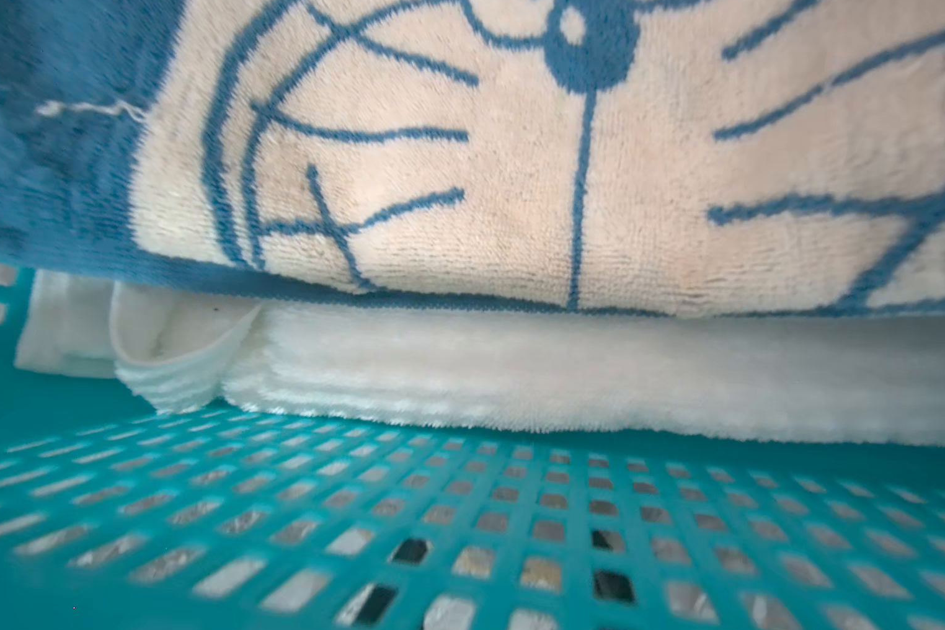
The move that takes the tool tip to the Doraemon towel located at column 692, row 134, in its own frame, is 0.045 meters right, 0.080 meters up and 0.040 meters forward.
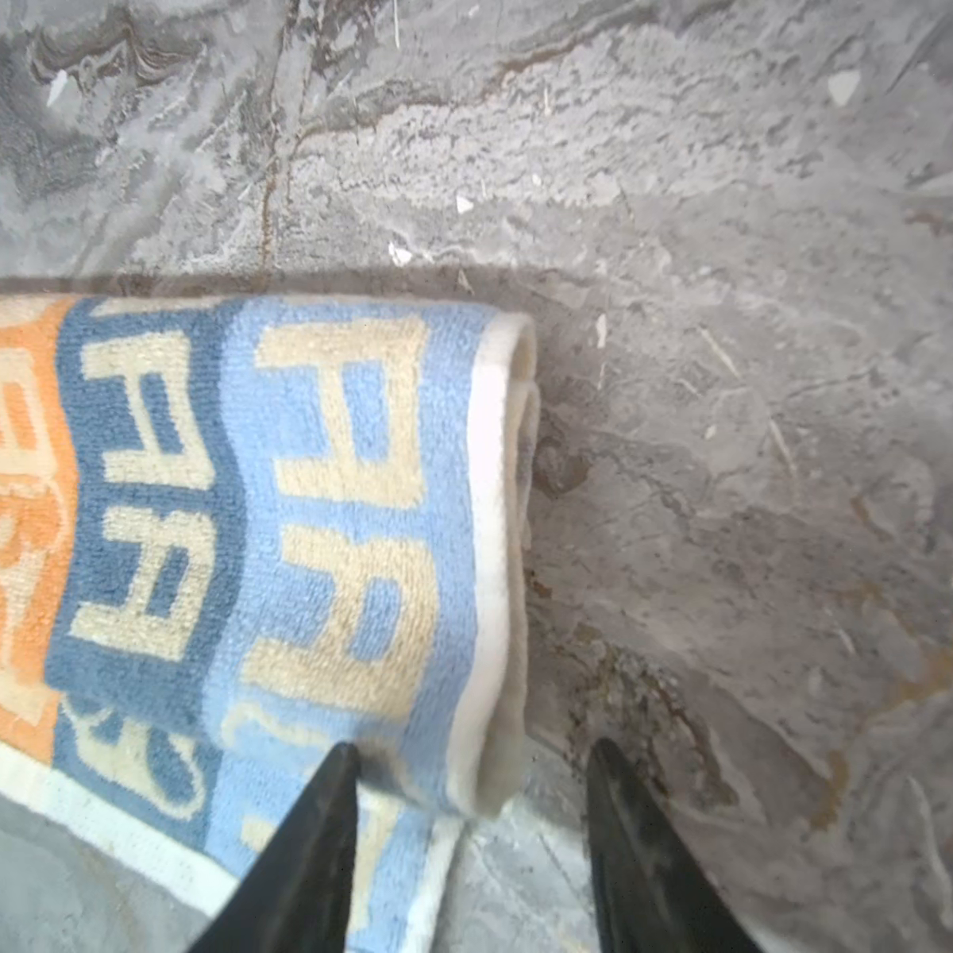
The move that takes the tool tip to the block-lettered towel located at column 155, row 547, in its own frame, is 0.077 meters left, 0.011 meters up and 0.050 meters forward.
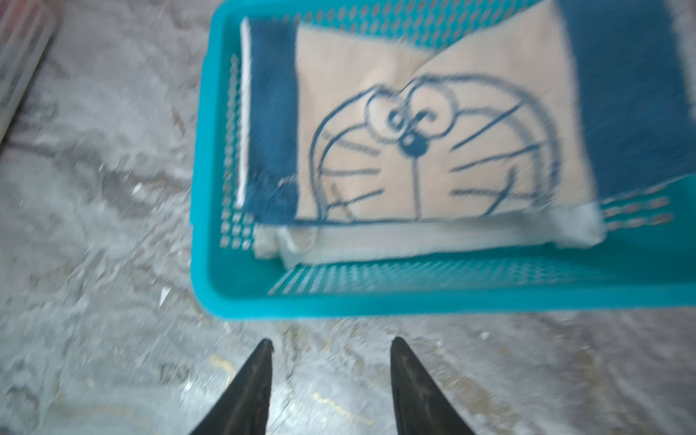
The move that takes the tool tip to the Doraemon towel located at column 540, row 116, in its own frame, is 0.177 meters right, 0.064 meters up and 0.151 meters forward.
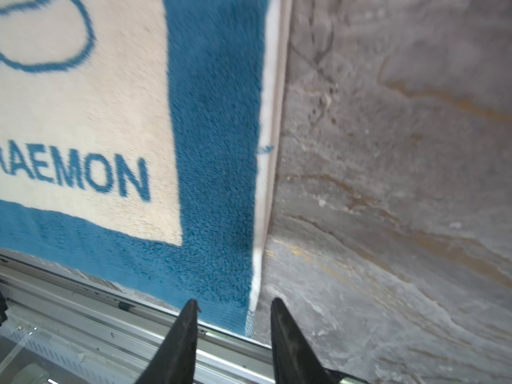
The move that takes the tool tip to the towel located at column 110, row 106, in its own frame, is 0.064 meters left, 0.073 meters up and 0.059 meters forward.
